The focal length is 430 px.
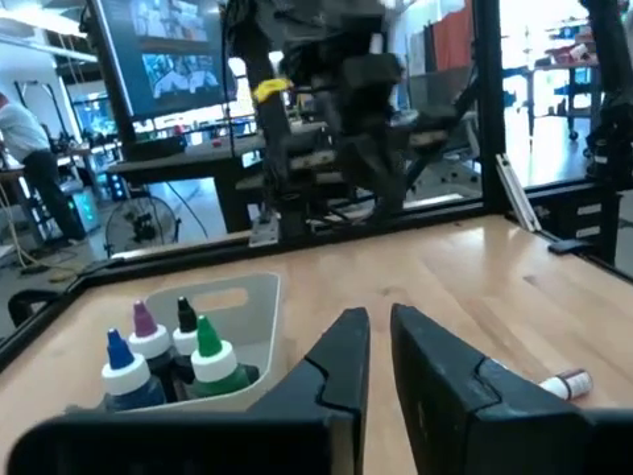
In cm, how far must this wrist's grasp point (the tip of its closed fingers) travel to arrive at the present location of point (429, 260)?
52.3

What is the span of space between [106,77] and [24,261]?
11.678 feet

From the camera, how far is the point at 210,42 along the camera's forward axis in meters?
1.555

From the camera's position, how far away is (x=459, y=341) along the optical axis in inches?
3.22

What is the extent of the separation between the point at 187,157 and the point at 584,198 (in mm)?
973

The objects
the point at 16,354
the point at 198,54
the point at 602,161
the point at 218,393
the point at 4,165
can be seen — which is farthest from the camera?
the point at 4,165

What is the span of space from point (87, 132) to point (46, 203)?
1.144m

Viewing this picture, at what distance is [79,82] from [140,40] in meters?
4.337

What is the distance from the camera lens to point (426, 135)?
0.448 metres

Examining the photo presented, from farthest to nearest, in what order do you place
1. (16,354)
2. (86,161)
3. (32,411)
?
(86,161), (16,354), (32,411)

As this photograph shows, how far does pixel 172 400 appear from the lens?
31.3 cm

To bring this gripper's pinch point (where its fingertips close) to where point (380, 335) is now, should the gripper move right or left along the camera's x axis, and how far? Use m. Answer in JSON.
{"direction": "right", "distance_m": 0.053}

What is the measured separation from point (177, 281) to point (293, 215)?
0.726ft

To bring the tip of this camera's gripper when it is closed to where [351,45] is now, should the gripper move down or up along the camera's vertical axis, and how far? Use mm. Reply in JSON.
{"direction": "up", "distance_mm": 212}

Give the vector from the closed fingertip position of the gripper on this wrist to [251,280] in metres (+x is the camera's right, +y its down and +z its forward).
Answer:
(-0.080, 0.023, 0.327)

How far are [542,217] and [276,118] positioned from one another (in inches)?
20.30

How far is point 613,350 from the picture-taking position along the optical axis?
0.355m

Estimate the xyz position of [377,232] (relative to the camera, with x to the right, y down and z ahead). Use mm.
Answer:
(109, -8, 752)

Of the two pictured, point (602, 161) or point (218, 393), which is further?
point (602, 161)

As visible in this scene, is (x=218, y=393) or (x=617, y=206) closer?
(x=218, y=393)

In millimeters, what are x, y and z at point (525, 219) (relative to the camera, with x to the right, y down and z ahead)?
(332, -28, 662)

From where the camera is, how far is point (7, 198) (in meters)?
3.972

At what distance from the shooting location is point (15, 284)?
3512 mm

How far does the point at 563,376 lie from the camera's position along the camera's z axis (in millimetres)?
311

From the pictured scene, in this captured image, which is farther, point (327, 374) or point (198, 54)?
point (198, 54)

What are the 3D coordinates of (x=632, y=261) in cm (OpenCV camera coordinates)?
(190.3, 14.7, 246.4)

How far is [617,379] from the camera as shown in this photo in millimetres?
322
